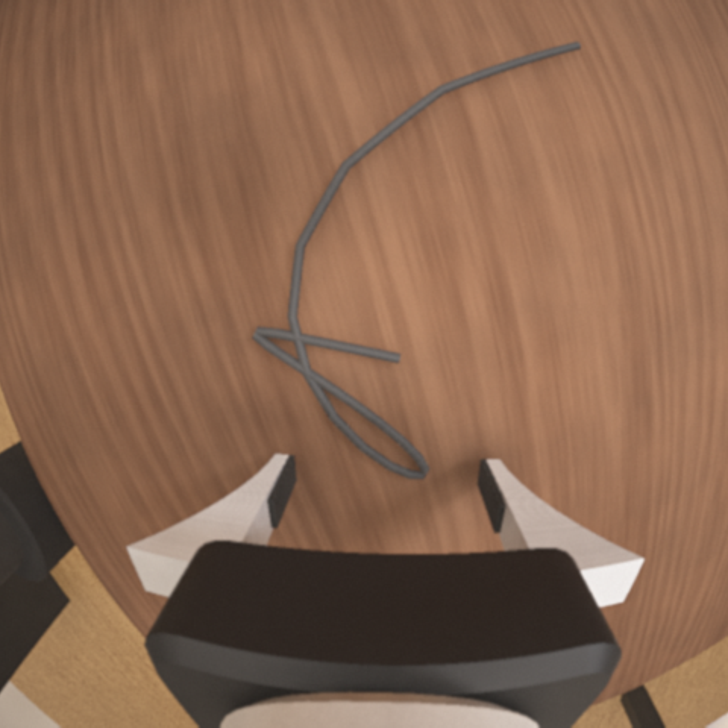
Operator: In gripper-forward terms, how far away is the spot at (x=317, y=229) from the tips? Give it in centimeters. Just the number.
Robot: 0.6
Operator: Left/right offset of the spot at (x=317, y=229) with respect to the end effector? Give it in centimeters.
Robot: 2.5 left
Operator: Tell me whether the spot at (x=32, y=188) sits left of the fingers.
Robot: Yep.
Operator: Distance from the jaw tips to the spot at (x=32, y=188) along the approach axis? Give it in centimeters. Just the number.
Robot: 0.6
